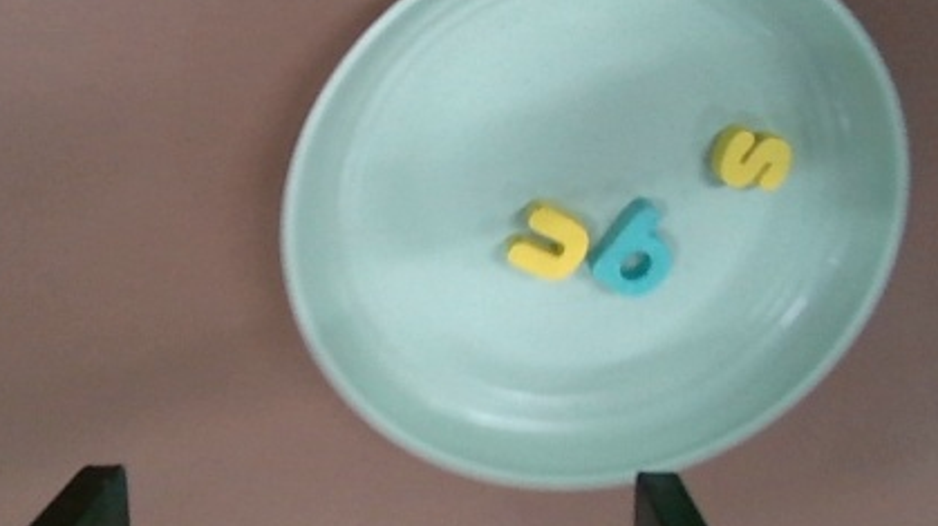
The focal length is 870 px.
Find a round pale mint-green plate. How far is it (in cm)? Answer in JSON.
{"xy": [397, 195], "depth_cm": 28.9}
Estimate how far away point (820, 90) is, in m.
0.277
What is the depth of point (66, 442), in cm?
32.5
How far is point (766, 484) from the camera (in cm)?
35.4
